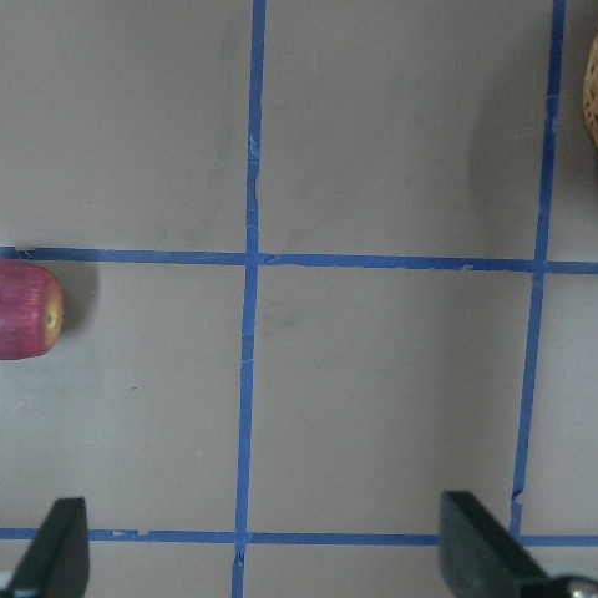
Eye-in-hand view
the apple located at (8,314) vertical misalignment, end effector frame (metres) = up by 0.02
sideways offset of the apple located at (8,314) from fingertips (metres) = left by 0.16
